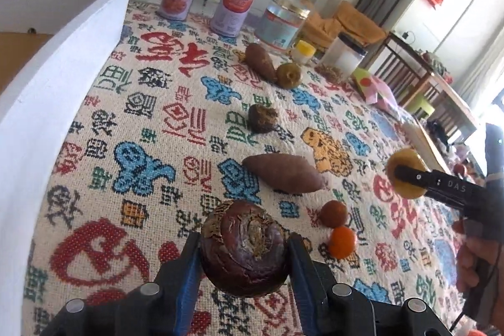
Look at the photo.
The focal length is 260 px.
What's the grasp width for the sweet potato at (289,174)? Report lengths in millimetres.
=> 38 mm.
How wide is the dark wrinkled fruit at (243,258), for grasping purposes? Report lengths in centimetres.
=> 3.5 cm.
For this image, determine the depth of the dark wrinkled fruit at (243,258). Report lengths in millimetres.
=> 97 mm.
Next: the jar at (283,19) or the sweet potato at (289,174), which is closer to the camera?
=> The sweet potato.
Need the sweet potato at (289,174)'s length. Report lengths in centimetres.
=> 9.1 cm.
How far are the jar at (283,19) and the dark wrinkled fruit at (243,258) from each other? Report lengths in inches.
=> 20.3 in.
